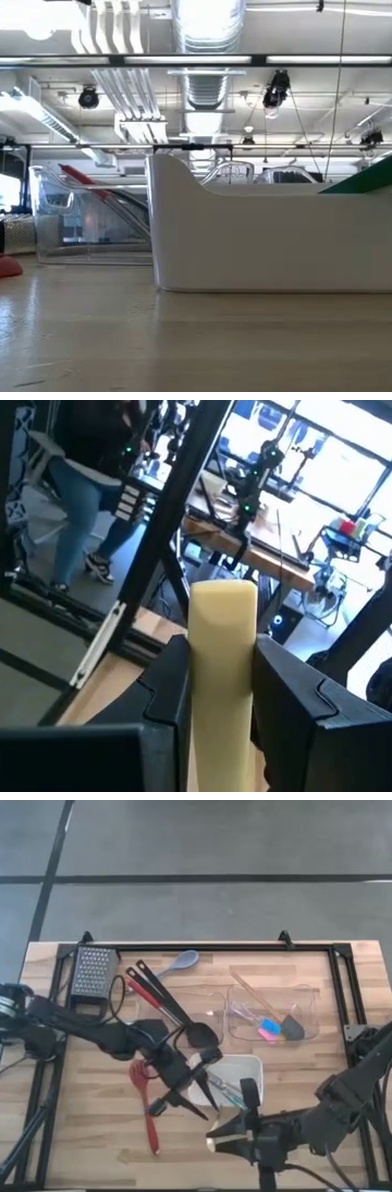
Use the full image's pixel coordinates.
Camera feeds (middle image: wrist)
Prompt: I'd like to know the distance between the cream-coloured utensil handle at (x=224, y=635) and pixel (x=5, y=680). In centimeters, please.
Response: approx. 163.1 centimeters

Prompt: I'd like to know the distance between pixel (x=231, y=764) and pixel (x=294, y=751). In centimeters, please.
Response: approx. 4.1 centimeters

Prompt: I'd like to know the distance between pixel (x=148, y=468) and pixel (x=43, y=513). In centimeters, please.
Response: approx. 141.8 centimeters

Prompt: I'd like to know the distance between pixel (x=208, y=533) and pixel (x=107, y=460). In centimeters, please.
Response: approx. 75.2 centimeters

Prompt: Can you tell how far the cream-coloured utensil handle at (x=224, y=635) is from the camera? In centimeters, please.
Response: approx. 9.8 centimeters

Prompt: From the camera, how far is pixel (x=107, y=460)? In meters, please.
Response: approx. 1.857 meters

